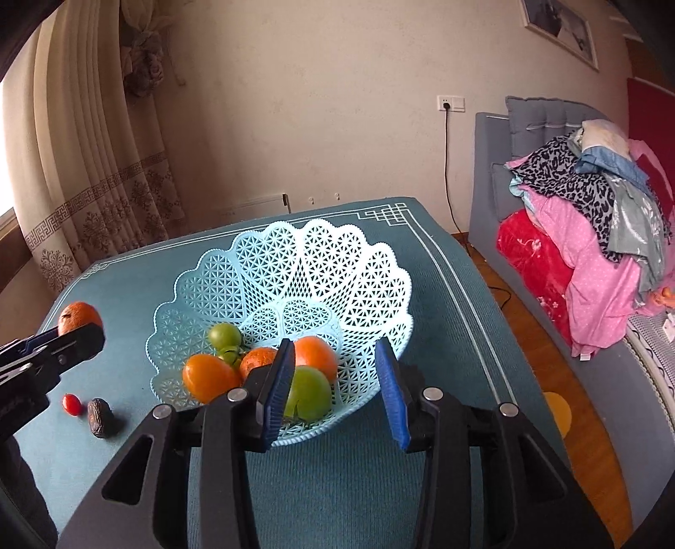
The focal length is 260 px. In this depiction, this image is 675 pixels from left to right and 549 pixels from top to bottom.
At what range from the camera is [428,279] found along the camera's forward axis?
0.875 feet

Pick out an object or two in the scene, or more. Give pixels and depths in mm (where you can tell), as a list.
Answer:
- held orange [78, 317]
- dark wrinkled fruit [100, 417]
- small red fruit [72, 403]
- basket [321, 254]: 264 mm

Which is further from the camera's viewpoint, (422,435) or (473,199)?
(473,199)

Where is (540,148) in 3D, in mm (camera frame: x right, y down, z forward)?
(1113, -703, 936)

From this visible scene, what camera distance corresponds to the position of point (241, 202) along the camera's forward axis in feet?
4.384

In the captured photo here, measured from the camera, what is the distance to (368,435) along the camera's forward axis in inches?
6.09

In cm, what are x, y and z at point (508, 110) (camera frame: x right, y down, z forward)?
(96.6, -93.5, 96.8)

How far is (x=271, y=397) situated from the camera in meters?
0.079

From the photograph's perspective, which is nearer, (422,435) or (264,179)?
(422,435)

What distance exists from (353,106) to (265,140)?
1.573ft

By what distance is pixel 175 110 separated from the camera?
953mm

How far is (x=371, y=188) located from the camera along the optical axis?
4.492ft

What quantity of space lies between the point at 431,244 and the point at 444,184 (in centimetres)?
130.6

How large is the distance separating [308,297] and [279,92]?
1.229 metres

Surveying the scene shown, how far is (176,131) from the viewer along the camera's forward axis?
1023 mm

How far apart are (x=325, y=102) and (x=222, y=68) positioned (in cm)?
56.9

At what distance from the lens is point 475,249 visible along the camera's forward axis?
1.539 m

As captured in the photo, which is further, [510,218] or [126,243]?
[510,218]
